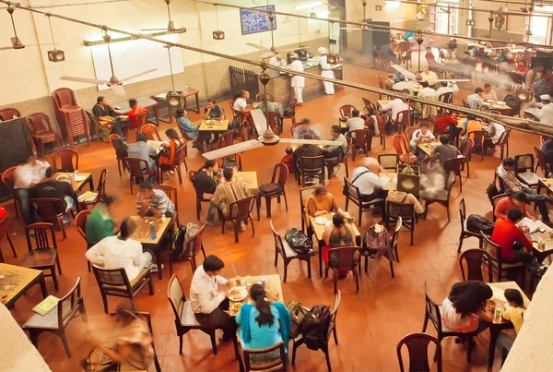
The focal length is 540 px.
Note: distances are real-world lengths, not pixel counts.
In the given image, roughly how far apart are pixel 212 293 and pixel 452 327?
255 cm

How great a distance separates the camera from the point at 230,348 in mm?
6246

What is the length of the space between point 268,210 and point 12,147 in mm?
4986

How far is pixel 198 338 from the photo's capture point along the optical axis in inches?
253

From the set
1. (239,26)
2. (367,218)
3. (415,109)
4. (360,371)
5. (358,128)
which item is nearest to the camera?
(360,371)

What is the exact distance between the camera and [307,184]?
32.4ft

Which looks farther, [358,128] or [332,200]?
[358,128]

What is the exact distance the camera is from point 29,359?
85.7 inches

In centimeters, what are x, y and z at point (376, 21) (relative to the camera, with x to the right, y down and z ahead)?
(357, -585, 1930)

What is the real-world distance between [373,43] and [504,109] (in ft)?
25.6

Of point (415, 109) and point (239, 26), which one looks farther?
point (239, 26)

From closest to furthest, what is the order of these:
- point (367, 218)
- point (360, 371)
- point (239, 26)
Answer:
point (360, 371)
point (367, 218)
point (239, 26)

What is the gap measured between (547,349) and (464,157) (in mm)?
7828

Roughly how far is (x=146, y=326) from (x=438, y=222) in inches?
203

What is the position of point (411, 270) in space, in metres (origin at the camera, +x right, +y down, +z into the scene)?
(1.87, 1.17, 7.49)

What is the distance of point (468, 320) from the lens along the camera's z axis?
5516 millimetres

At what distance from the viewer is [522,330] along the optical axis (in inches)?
82.0

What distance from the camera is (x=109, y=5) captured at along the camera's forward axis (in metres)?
12.6

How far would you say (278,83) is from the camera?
47.7 feet

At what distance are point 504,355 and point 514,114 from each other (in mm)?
8871

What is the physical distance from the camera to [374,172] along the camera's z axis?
985 cm

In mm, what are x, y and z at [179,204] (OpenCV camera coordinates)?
(-1731, 328, 9633)

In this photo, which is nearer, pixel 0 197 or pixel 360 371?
pixel 360 371
